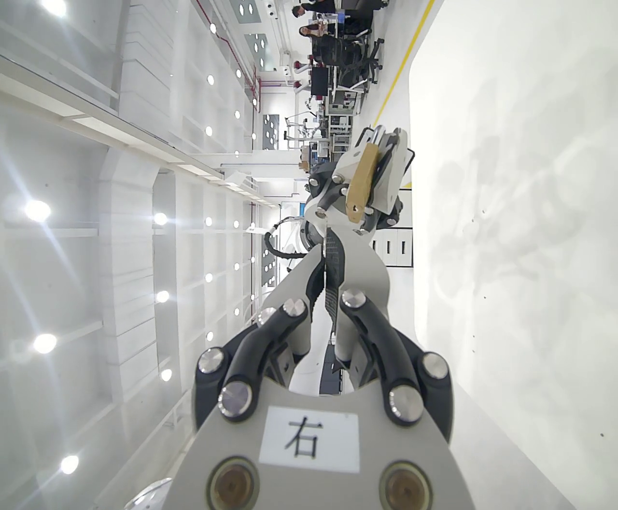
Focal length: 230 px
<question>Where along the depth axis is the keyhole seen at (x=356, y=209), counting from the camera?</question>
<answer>Approximately 0.5 feet</answer>
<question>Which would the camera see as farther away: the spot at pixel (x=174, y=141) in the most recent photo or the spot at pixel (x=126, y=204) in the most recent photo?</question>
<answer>The spot at pixel (x=174, y=141) in the most recent photo</answer>
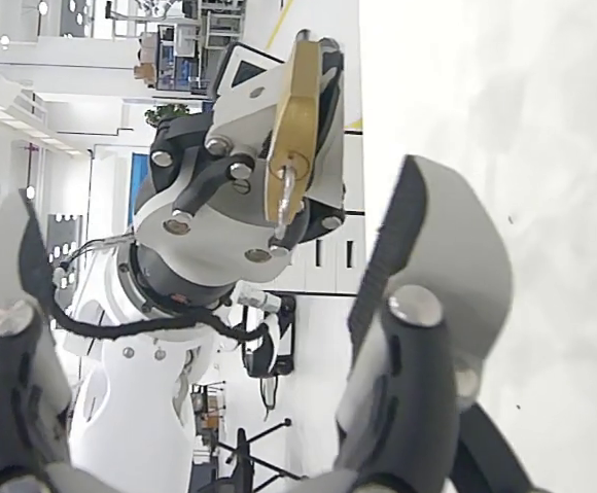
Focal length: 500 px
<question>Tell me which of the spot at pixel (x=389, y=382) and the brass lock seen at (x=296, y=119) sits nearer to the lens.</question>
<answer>The spot at pixel (x=389, y=382)</answer>
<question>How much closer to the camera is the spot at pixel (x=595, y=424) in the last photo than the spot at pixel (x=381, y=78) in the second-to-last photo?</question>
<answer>10.2 feet</answer>
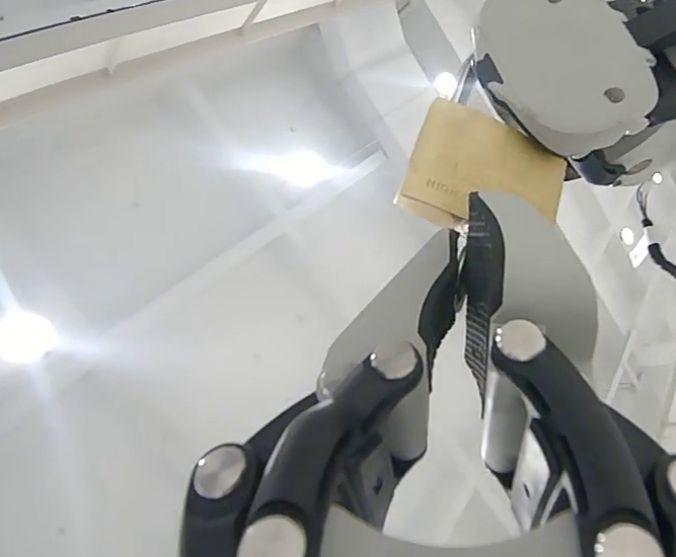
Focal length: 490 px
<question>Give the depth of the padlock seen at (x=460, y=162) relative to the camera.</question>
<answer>Approximately 0.4 feet</answer>
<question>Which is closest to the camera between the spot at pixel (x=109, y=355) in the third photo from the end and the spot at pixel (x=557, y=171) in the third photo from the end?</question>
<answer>The spot at pixel (x=557, y=171) in the third photo from the end</answer>
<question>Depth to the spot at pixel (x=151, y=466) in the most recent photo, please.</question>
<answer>Approximately 8.1 feet</answer>
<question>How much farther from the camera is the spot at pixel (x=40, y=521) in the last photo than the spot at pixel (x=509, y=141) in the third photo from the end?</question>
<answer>6.7 feet</answer>
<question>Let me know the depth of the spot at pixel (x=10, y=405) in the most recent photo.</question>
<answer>Approximately 7.5 feet</answer>
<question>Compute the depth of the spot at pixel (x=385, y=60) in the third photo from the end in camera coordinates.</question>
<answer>Approximately 10.3 feet</answer>
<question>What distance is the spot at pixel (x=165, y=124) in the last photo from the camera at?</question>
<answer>Approximately 9.0 feet</answer>
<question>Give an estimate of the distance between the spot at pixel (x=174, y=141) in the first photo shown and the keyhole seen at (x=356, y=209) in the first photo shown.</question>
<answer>Approximately 13.8 feet</answer>
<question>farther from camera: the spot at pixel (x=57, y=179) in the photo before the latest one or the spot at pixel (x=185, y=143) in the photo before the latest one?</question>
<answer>The spot at pixel (x=57, y=179) in the photo before the latest one</answer>
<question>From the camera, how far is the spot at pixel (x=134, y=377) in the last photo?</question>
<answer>Approximately 8.3 feet</answer>
